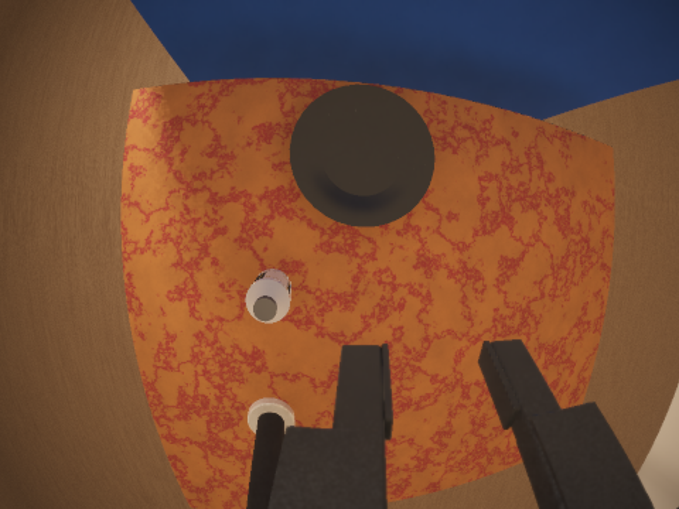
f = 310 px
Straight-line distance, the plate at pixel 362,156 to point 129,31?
134.9cm
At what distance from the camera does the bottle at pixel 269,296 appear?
38.6cm
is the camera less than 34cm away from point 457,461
no
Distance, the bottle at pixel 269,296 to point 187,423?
37.8cm
